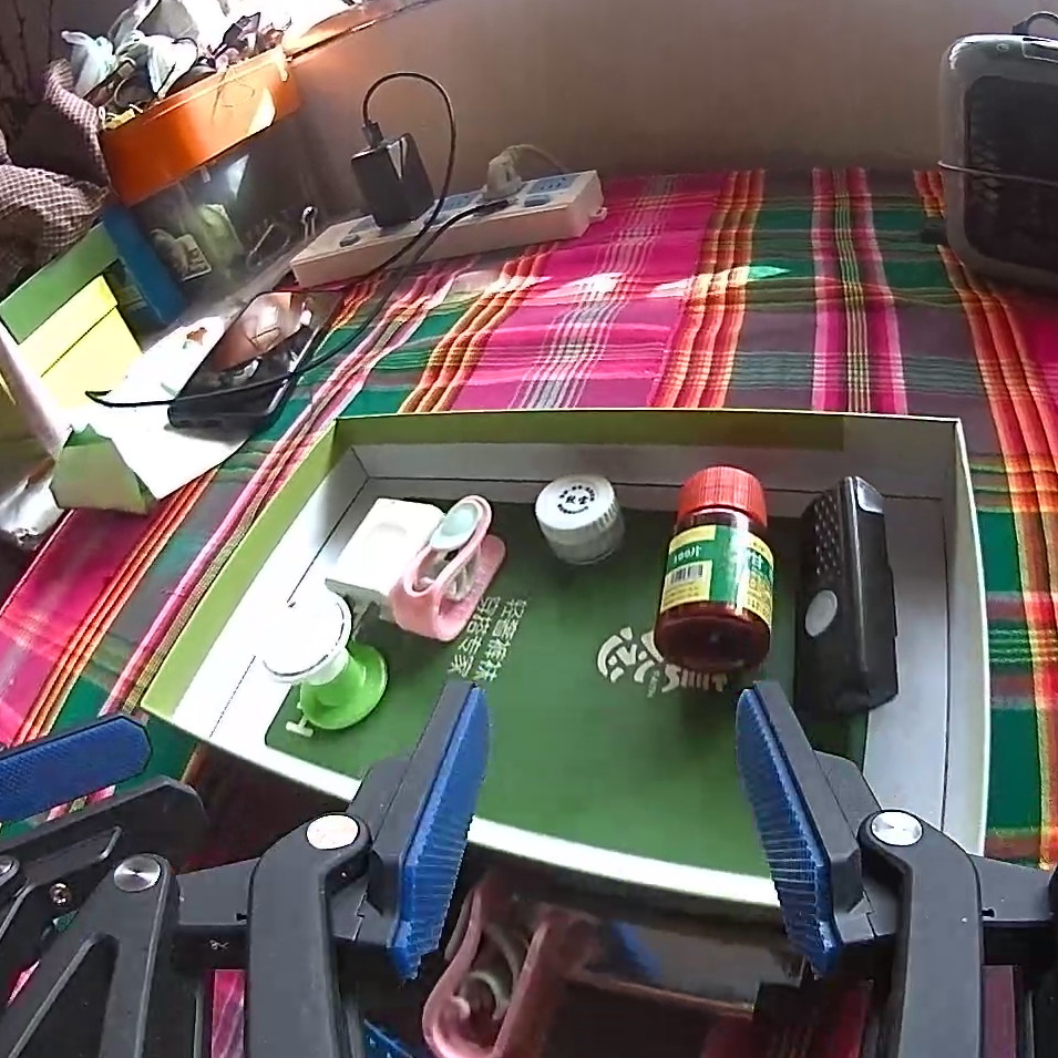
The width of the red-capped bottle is 30 mm.
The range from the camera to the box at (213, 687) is 213 mm.
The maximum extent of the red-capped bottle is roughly 61 mm.
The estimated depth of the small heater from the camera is 228 mm.
